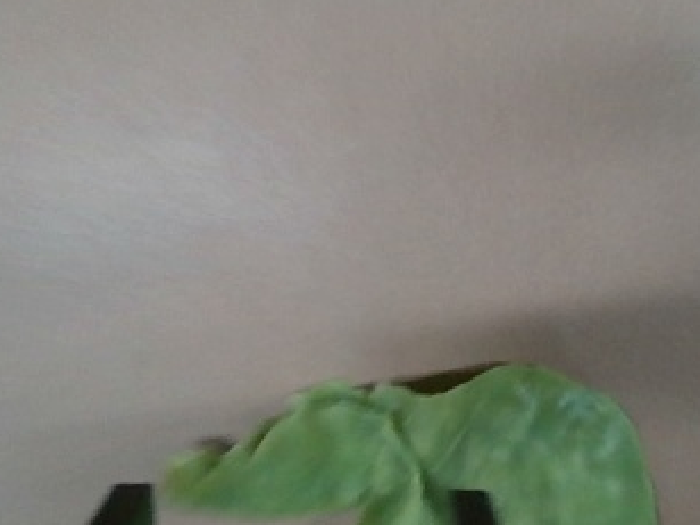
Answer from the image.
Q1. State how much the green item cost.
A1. I can't tell its price from the photo.

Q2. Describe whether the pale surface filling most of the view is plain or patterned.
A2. plain, with no pattern

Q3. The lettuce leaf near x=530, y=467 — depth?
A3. ~26.3cm

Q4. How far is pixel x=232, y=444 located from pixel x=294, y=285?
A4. ~5.5cm

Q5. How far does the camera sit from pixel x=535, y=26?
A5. ~25.0cm

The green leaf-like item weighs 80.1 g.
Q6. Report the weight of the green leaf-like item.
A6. 80.1 g

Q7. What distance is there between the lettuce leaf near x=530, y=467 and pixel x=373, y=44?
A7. ~13.3cm

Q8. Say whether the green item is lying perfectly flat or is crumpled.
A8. crumpled

